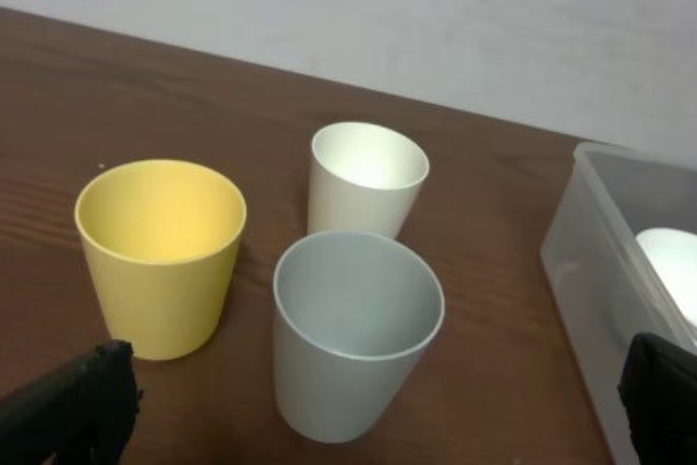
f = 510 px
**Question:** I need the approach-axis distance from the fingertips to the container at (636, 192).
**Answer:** 26.8 centimeters

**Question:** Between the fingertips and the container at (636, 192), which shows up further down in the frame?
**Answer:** The fingertips

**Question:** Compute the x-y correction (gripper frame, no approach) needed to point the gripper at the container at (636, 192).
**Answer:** Right 20.0 centimeters and down 10.1 centimeters

